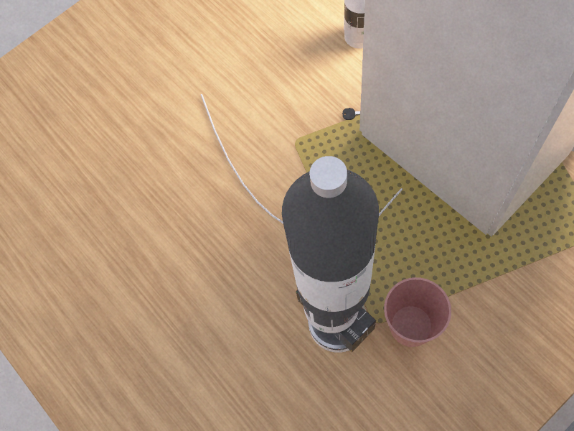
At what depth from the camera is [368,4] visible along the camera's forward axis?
84.2 centimetres

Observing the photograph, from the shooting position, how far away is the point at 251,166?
3.730 feet

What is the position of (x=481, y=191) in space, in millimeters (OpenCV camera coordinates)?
(269, -33, 968)

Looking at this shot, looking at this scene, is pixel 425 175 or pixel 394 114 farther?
pixel 425 175

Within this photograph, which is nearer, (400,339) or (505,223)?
(400,339)

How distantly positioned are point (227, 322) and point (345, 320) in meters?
0.225

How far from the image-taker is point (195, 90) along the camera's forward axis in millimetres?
1200

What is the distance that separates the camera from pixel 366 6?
0.856 metres

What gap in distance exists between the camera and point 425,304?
999 mm

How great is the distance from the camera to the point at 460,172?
0.977m

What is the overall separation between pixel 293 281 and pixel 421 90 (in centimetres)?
34.7

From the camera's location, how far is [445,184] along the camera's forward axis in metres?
1.038

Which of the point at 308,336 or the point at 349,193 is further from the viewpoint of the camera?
the point at 308,336

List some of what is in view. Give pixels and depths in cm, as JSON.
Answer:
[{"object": "cup", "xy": [417, 311], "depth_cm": 101.9}]

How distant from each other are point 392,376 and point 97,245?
0.497 metres

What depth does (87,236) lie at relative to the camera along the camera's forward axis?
1.111 metres

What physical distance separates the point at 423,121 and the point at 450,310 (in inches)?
10.09

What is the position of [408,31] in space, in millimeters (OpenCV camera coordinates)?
(142, -215, 818)
